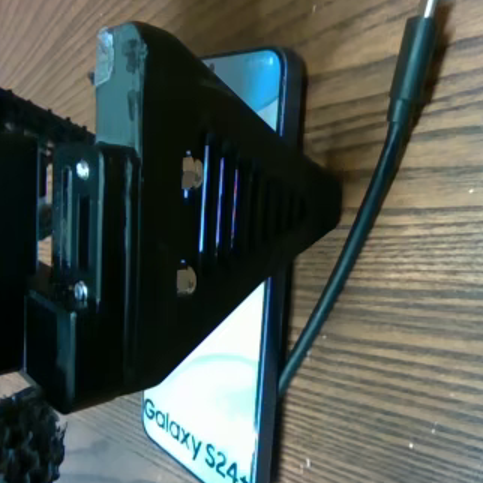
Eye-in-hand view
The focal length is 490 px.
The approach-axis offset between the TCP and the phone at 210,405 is 0.063 meters.
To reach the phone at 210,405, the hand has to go left.
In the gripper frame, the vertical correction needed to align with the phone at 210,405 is 0.059 meters down.
